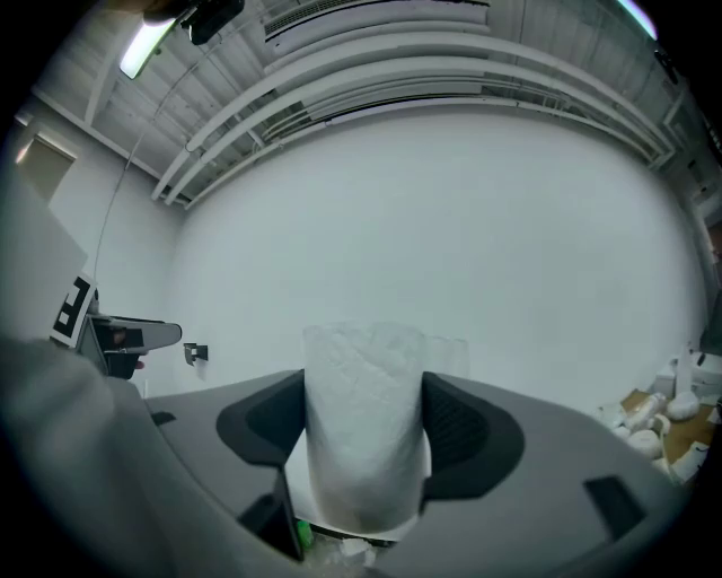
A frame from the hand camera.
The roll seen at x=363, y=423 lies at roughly 6.7 centimeters from the camera.
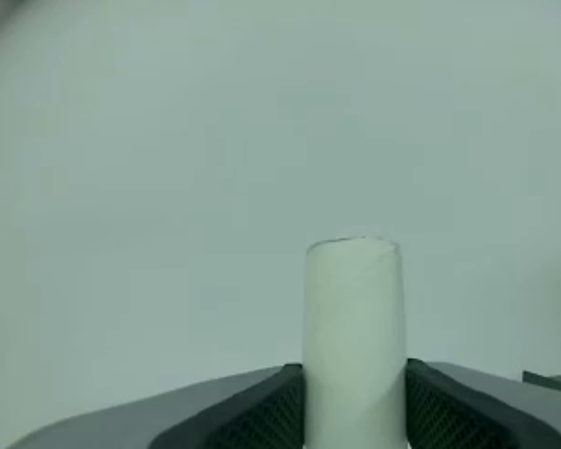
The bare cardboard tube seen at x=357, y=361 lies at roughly 9.7 centimeters from the camera.
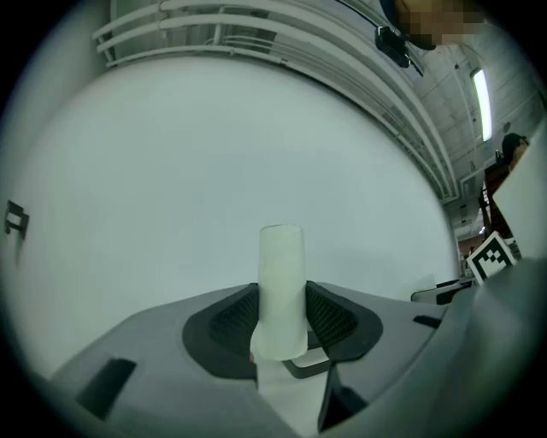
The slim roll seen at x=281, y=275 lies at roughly 9.2 centimeters from the camera.
